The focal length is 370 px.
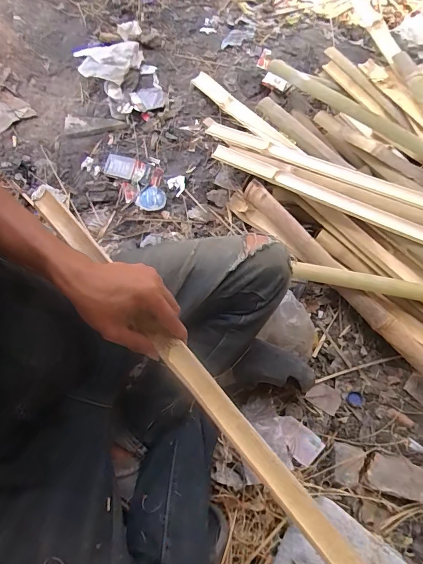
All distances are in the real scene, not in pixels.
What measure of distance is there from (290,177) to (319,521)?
633 mm

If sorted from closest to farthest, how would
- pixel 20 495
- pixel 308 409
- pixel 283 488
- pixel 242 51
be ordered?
pixel 283 488, pixel 20 495, pixel 308 409, pixel 242 51

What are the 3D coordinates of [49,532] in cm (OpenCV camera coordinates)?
(-19.8, 30.6, 45.2)

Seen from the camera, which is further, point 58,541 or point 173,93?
point 173,93

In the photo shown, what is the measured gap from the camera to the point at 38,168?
900mm

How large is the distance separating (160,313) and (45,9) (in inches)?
42.35

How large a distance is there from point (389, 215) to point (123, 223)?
22.83 inches

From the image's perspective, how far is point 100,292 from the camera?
0.393 metres

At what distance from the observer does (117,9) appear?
1.024 meters

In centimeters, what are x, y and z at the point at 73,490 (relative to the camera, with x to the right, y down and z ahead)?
(-17.6, 26.6, 47.1)

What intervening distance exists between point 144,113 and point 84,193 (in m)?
0.257

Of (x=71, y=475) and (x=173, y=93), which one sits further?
(x=173, y=93)

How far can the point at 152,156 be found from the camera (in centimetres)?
92.1

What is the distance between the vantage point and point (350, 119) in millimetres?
861

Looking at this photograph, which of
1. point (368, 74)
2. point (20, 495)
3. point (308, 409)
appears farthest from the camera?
point (368, 74)

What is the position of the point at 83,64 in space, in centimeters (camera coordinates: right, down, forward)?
(-32.7, -55.8, 94.7)

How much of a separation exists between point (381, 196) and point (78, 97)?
0.782 metres

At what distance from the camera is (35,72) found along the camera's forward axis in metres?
0.961

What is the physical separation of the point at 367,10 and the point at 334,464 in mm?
1149

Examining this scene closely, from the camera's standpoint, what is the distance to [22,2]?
1008mm

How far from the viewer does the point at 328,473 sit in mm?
685

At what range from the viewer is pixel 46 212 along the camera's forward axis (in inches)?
19.35

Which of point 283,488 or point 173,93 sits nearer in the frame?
point 283,488
